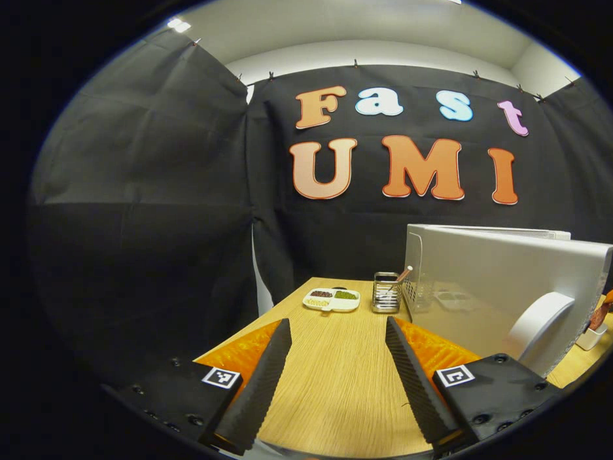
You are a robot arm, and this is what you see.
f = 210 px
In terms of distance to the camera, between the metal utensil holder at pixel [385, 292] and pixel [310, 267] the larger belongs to pixel [310, 267].
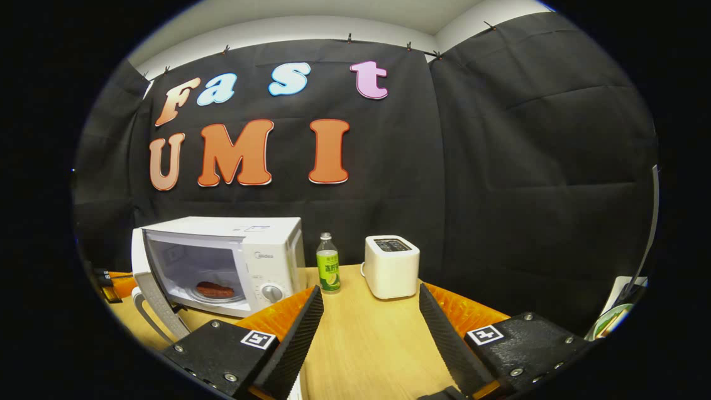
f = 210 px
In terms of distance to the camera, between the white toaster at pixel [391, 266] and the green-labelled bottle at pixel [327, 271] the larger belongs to the green-labelled bottle.
